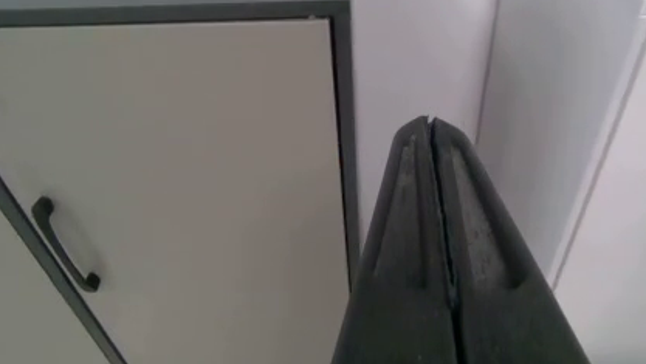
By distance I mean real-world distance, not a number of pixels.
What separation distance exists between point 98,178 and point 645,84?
0.346 metres

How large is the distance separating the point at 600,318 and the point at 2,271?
0.486m

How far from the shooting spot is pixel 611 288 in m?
0.383

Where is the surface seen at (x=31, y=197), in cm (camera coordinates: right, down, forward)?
(-19.6, 1.0, 37.0)

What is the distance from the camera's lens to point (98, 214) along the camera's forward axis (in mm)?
375

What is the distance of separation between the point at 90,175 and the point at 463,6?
0.356 metres

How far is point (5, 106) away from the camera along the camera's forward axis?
32.1 cm

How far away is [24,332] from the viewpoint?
0.476 metres

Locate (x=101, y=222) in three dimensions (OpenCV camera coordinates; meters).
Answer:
(-0.155, 0.028, 0.380)

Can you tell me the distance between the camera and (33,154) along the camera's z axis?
344 millimetres

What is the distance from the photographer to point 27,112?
323mm

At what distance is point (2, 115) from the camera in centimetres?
32.5

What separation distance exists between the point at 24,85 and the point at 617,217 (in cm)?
38.5

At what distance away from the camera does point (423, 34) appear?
495mm

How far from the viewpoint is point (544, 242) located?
37.1 centimetres

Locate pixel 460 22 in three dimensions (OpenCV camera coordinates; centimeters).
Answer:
(13.7, -15.9, 48.3)
